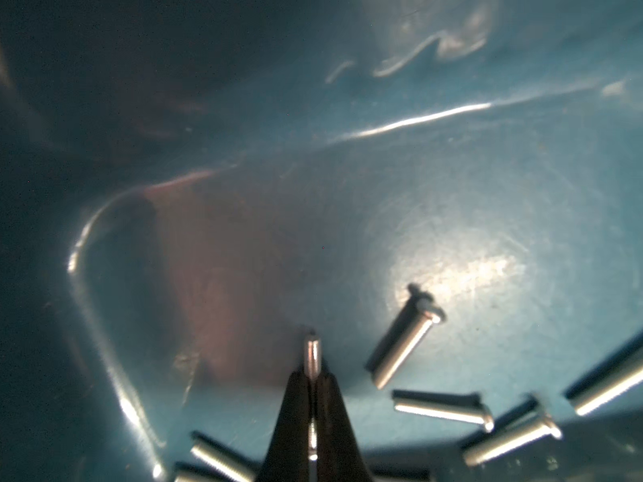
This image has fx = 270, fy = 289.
The spot at (620,29) vs the spot at (224,344), which is nearer the lens? The spot at (620,29).
How long would a straight line from the spot at (237,397) to the spot at (137,246) be in centimeters? 6.4 centimeters.
What's the distance from my viewpoint to the spot at (137,246) in centimeters? 8.7 centimeters.
Under 20 centimeters from the camera, the spot at (237,397)? Yes.
